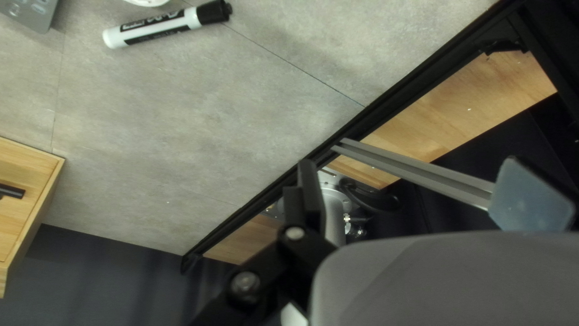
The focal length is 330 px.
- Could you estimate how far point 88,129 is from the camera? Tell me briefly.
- 43 cm from the camera.
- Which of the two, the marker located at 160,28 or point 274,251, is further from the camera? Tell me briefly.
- The marker located at 160,28 sits farther back.
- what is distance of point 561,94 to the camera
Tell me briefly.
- It's about 22 cm away.
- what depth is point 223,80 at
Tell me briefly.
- It's 35 cm away.
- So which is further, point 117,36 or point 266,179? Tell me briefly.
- Point 266,179 is deeper.
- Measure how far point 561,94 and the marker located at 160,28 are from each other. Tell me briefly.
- Somewhere around 31 cm.
